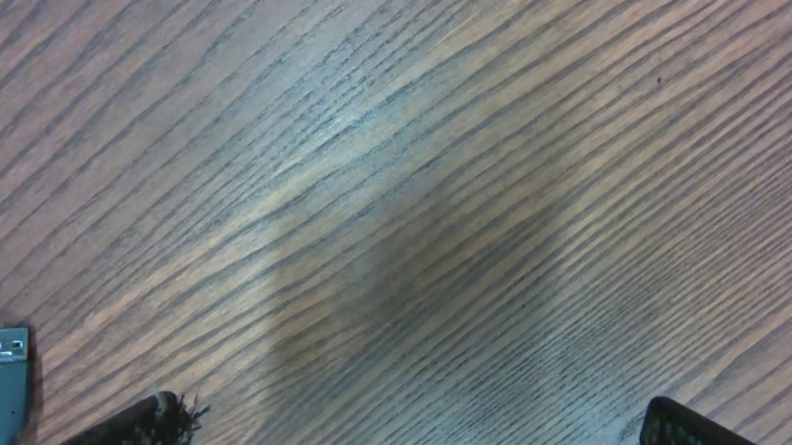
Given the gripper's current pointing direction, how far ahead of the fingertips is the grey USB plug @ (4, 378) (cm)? 6.5 centimetres
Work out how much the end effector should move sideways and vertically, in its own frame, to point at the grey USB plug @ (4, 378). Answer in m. Left: 0.160 metres, down: 0.045 metres
